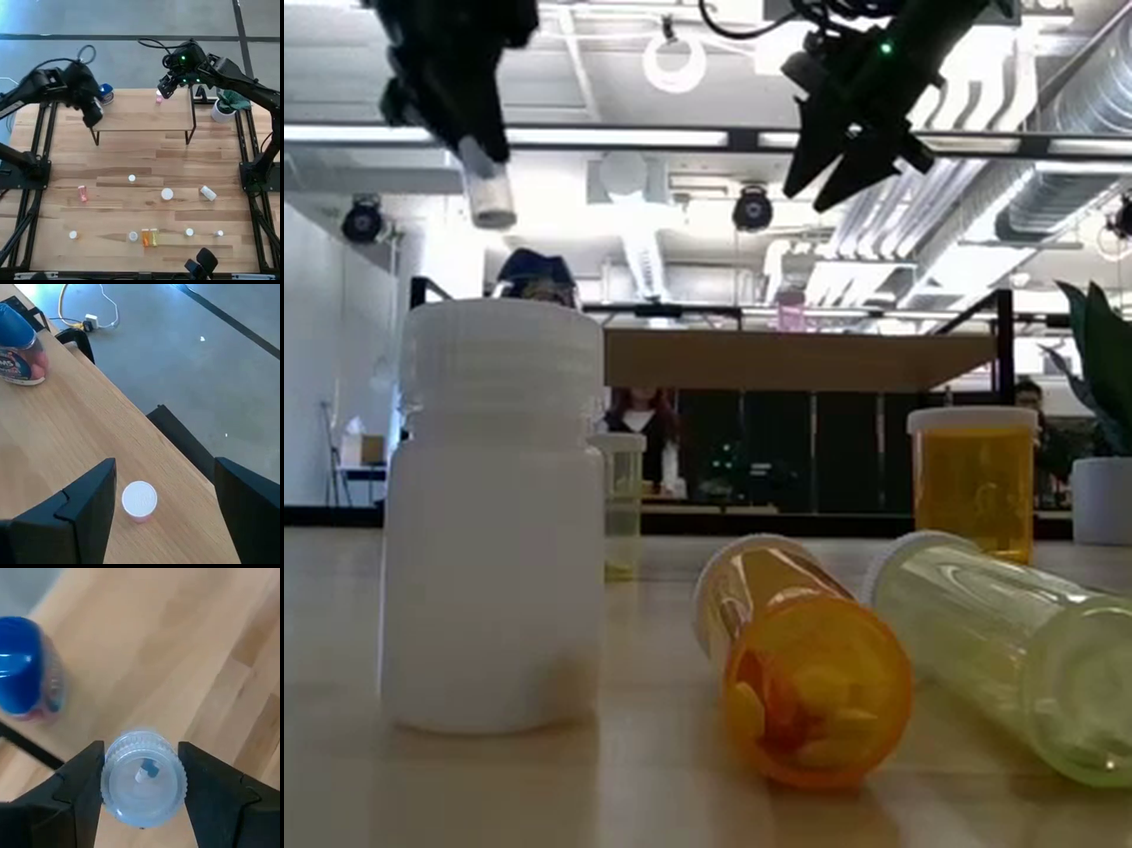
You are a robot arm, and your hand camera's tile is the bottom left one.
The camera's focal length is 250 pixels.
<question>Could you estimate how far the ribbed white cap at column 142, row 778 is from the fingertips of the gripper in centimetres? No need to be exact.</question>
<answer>2 cm</answer>
